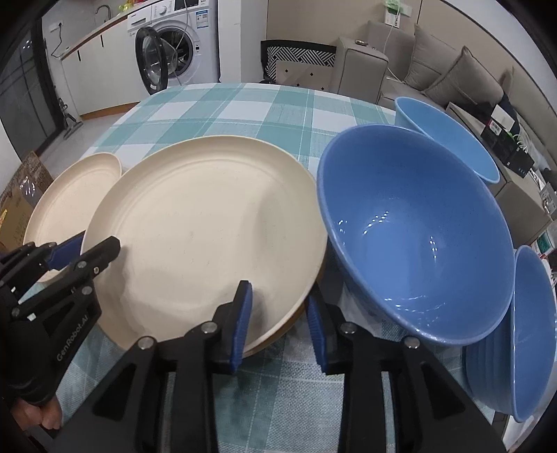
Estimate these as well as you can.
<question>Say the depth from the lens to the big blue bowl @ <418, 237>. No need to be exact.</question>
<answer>Depth: 0.16 m.</answer>
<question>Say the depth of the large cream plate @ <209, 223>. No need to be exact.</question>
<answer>Depth: 0.17 m.</answer>
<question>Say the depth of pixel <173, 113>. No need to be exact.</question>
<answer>Depth: 0.31 m.</answer>
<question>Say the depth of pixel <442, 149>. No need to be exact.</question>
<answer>Depth: 0.14 m.</answer>
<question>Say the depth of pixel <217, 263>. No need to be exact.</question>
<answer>Depth: 0.15 m.</answer>
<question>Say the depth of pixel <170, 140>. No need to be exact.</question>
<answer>Depth: 0.26 m.</answer>
